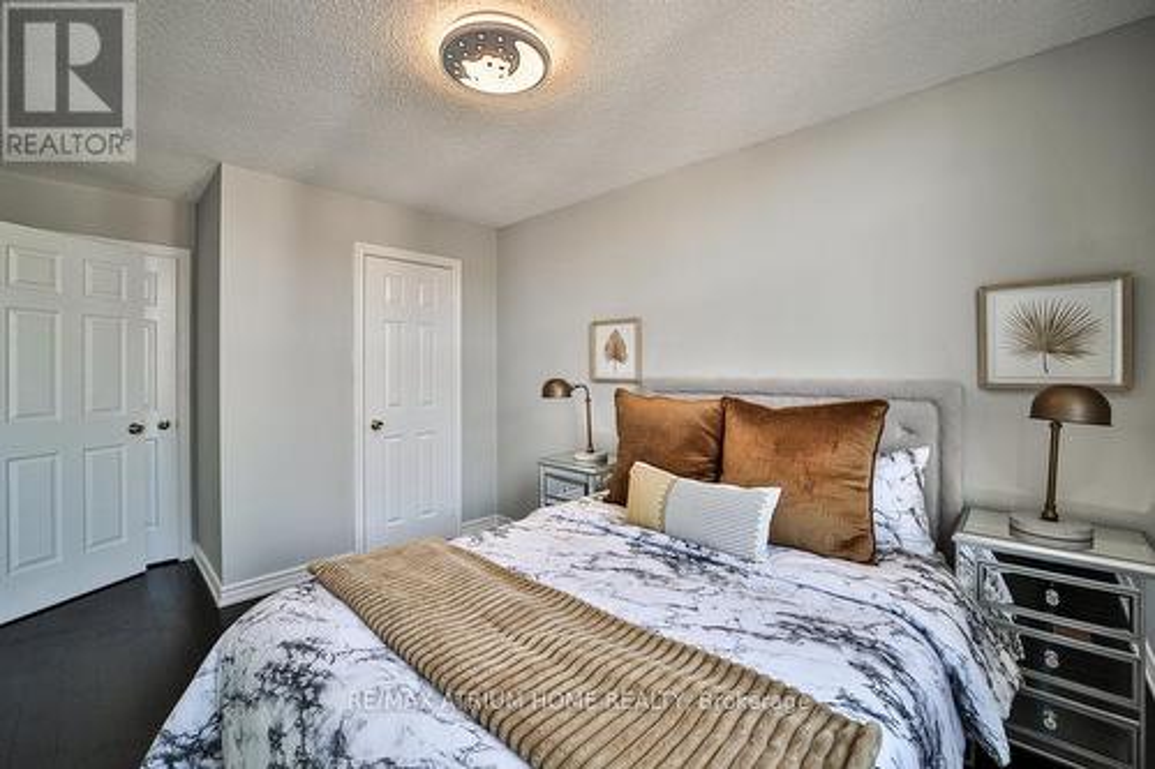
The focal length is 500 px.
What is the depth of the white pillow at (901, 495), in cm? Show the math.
Edges: (905, 447), (912, 555)
True size ≈ 39.0 cm
Size in pixels = √((912 - 905)² + (555 - 447)²) = 108 px
Depth = focal length · true size / size in pixels = 500 · 39.0 / 108 = 180.6 cm
